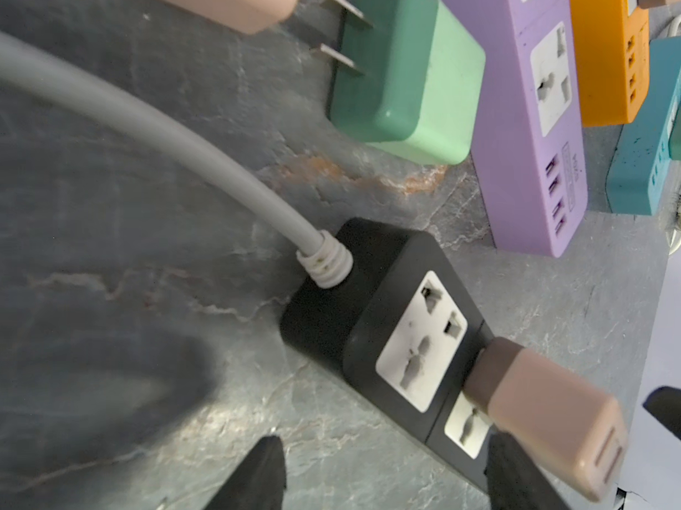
Question: Looking at the front of a transparency of this image, is the pink plug at (548, 413) on the right or left of the green plug at (407, 68)?
Answer: Right.

Question: Would shifting the gripper slightly rightward, as seen by the camera, bring it nearer to the purple power strip?
Answer: Yes.

Question: When the pink plug at (548, 413) is spotted after the green plug at (407, 68) during a straight side-to-side glance across the photo, toward which side, left or right, is the glance moving?
Answer: Right.

Question: Suppose a toy car drives from the purple power strip straight to the photo's right side. Does it have to cross the middle of the photo?
Answer: No.

